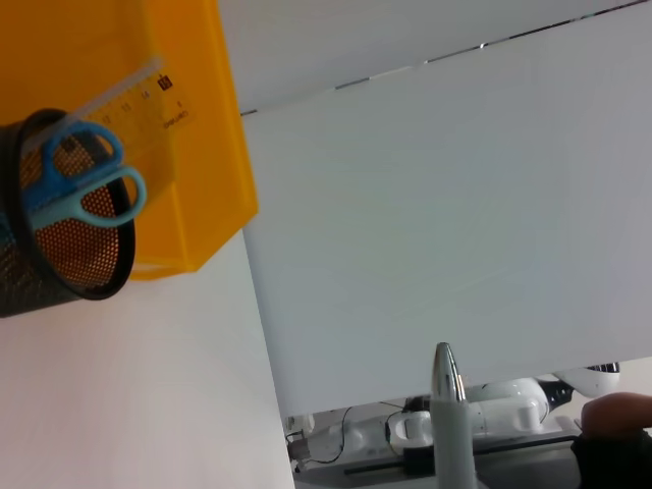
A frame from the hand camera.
For the log: distance between the spot at pixel column 543, row 348 and the spot at pixel column 20, row 313?
A: 61 centimeters B: 113 centimeters
A
The spot at pixel column 386, row 139 and the spot at pixel column 637, row 374: distance?
A: 239 centimeters B: 1543 centimeters C: 445 centimeters D: 828 centimeters
A
I want to know how far the spot at pixel column 347, row 448 is from the camera.
A: 76 centimeters B: 181 centimeters C: 117 centimeters
B
